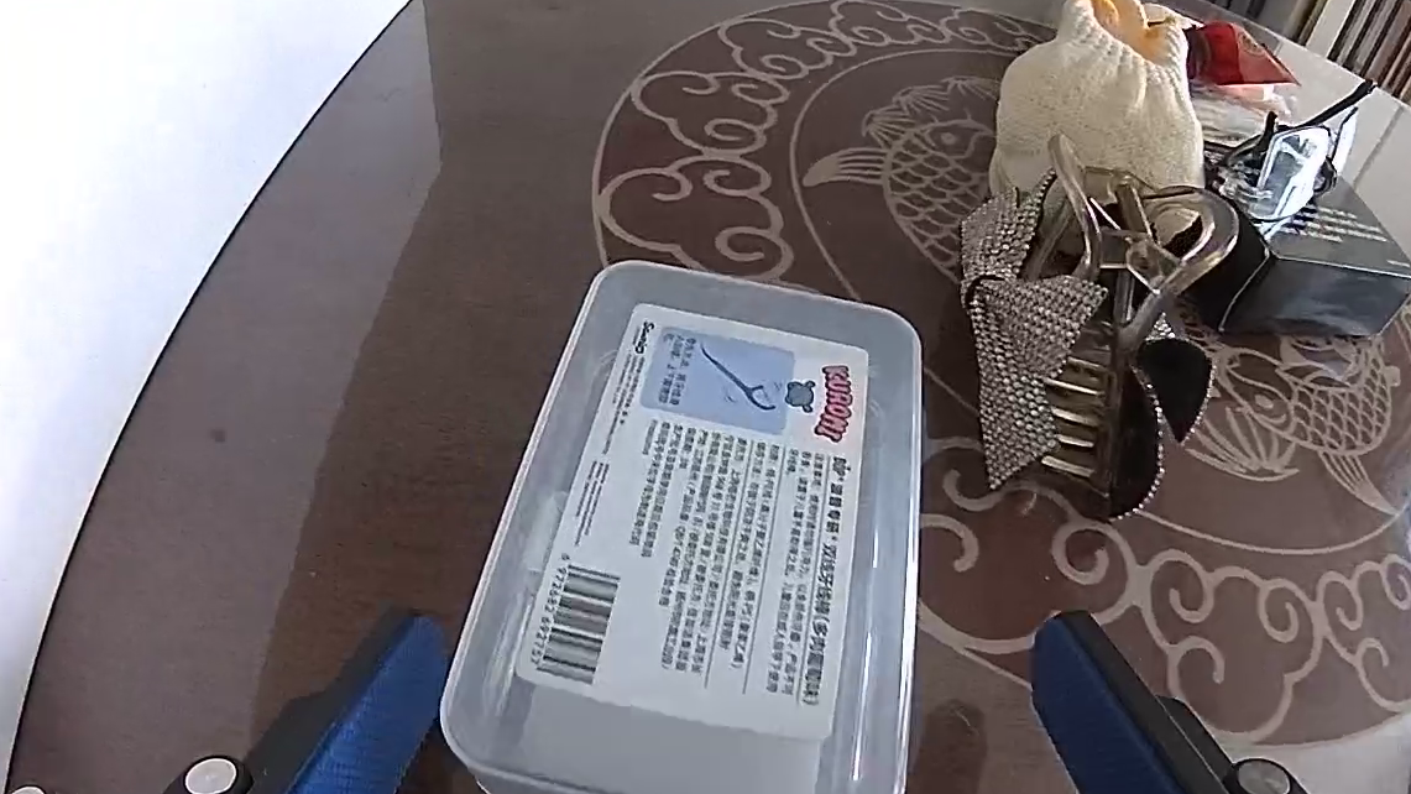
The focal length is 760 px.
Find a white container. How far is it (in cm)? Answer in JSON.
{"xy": [642, 673], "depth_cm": 8.7}
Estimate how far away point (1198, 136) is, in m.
0.168
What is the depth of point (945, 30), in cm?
28.8
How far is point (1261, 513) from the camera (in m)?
0.152
